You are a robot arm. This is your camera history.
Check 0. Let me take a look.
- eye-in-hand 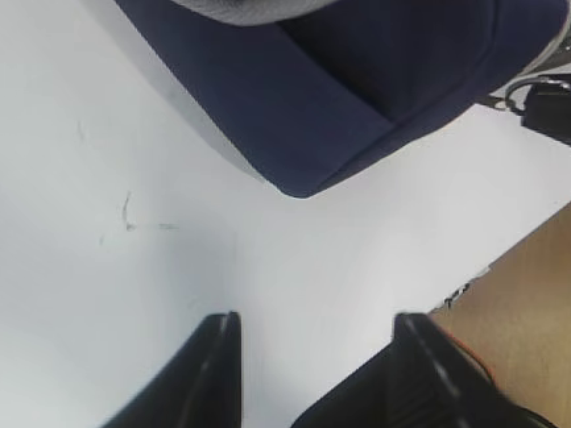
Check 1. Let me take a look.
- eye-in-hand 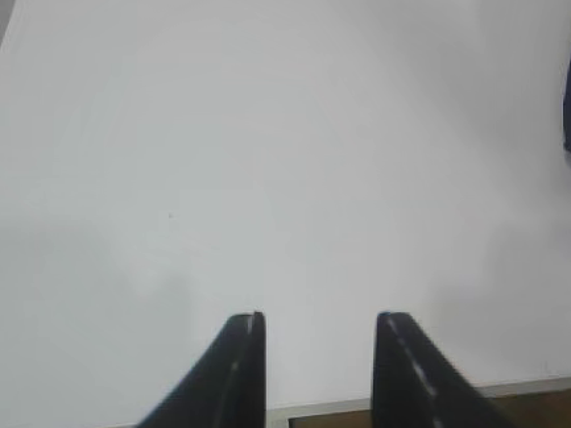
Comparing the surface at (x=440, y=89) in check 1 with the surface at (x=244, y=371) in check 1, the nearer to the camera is the surface at (x=244, y=371) in check 1.
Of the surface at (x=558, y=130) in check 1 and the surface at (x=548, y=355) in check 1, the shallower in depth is the surface at (x=548, y=355) in check 1.
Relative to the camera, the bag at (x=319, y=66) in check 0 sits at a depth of 9.6 inches.
